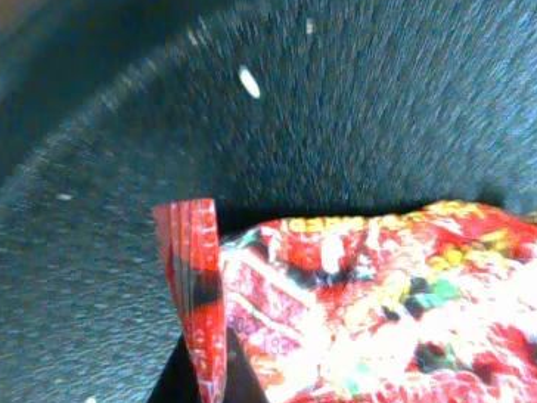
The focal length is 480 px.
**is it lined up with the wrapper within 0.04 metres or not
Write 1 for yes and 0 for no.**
0

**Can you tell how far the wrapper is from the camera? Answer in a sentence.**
I'd say 0.122 metres.

